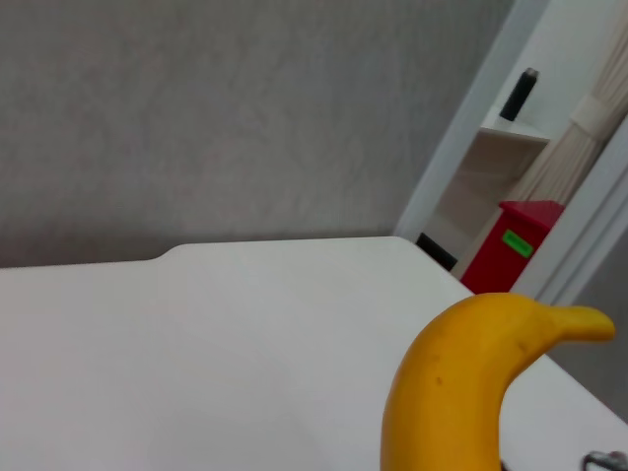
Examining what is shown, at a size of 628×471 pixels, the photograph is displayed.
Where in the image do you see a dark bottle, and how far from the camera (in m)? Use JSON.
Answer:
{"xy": [520, 95], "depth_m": 1.843}

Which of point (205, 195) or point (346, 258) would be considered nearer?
point (205, 195)

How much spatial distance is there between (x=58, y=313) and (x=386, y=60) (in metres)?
0.372

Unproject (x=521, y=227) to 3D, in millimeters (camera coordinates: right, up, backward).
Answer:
(532, 22, -1561)

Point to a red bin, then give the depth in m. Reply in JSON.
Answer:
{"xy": [515, 245], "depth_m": 1.579}

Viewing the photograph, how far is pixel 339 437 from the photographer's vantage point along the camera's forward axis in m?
0.431

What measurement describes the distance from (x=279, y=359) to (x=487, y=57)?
408 millimetres

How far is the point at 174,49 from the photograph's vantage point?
0.429 metres

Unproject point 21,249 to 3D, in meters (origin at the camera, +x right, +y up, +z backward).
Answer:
(-0.227, -0.011, -0.468)

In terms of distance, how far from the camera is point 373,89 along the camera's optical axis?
1.955 feet

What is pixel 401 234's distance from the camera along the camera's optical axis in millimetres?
780

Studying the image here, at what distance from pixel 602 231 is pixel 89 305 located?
77.4 centimetres

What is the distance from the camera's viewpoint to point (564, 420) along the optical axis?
549 millimetres

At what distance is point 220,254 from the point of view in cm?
56.7

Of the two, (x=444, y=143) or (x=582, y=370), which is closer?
(x=444, y=143)

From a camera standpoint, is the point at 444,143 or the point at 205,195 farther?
the point at 444,143

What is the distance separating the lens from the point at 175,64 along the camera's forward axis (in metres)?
0.437

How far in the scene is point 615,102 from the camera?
5.341 feet

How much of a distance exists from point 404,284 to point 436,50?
0.816 feet
